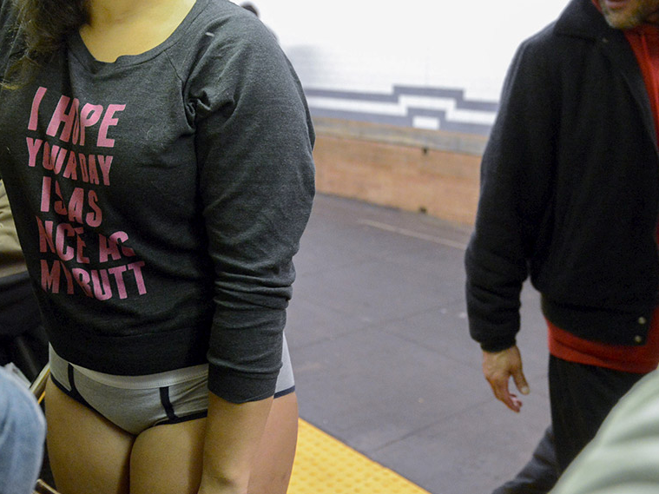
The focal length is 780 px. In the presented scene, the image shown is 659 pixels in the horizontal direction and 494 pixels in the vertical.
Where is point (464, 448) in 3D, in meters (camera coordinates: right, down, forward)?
(0.46, 0.69, 2.74)

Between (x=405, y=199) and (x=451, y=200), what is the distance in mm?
508

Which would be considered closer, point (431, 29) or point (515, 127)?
point (515, 127)

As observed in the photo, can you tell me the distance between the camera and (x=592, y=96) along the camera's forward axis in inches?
62.1

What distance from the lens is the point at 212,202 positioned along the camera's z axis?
3.32 feet

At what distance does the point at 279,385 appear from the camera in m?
1.18

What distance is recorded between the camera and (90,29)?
1085 millimetres

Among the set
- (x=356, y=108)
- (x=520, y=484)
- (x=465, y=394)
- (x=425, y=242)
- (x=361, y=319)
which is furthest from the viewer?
(x=356, y=108)

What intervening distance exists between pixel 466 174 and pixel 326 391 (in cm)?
267

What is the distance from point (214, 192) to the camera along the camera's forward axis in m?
1.01

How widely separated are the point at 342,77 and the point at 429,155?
118 cm

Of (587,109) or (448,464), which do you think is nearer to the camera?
(587,109)

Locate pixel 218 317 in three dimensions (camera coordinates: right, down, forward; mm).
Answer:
(-148, 94, 1042)

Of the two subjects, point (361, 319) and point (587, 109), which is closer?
point (587, 109)

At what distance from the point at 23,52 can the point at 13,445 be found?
27.5 inches

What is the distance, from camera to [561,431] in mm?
1797

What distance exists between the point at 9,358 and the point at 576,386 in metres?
1.26

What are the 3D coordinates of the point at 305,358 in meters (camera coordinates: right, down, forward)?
(-0.11, 0.49, 3.48)

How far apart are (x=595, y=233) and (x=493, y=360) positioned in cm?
41

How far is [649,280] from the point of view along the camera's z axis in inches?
62.5

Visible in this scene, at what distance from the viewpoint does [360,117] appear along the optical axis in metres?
6.28

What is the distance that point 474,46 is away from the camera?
5388mm

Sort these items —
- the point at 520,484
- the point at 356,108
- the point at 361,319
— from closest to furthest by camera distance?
1. the point at 520,484
2. the point at 361,319
3. the point at 356,108
